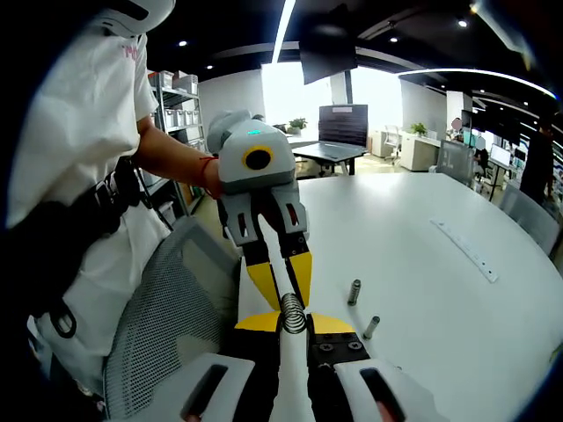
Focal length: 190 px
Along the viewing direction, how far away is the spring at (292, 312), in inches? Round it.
Looks like 5 in.

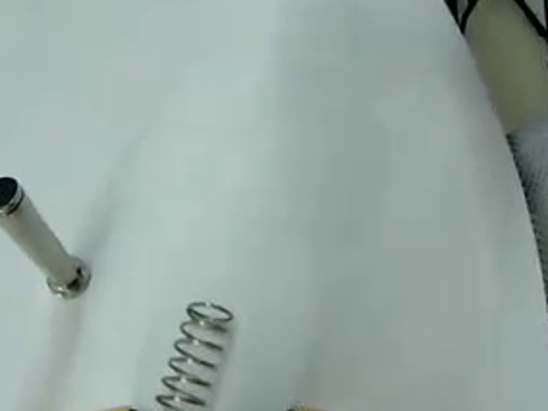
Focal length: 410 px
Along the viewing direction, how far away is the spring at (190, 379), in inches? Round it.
Looks like 5 in.

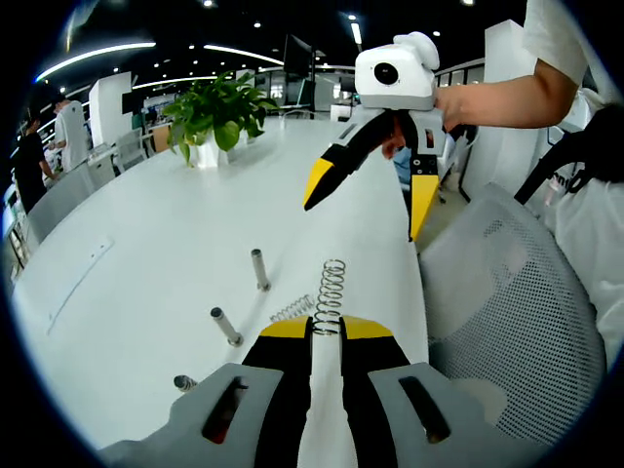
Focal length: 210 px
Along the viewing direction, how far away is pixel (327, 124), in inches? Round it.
Looks like 54 in.

